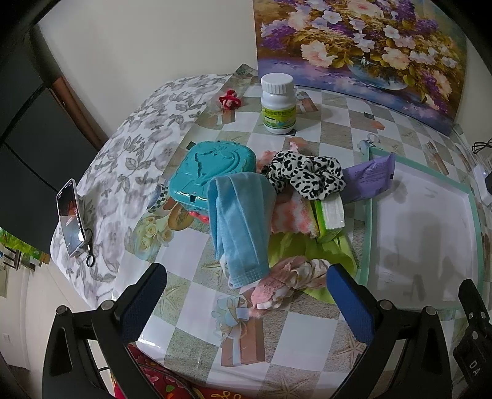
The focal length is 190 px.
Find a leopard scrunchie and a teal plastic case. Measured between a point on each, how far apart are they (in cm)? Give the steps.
Leopard scrunchie: at (304, 175), depth ≈ 16.2 cm
Teal plastic case: at (212, 169), depth ≈ 17.9 cm
Gap in the image plane ≈ 8.6 cm
Depth gap = 17.9 - 16.2 = 1.7 cm
Straight-line distance = sqrt(gap in the image plane^2 + depth gap^2) = sqrt(8.6^2 + 1.7^2) = 8.8 cm
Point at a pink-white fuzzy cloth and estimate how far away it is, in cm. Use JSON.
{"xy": [292, 215], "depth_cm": 18.4}
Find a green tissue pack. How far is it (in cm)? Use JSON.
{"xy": [329, 215], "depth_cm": 16.7}
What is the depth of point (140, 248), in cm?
24.3
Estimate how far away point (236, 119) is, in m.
0.349
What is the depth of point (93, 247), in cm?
26.5
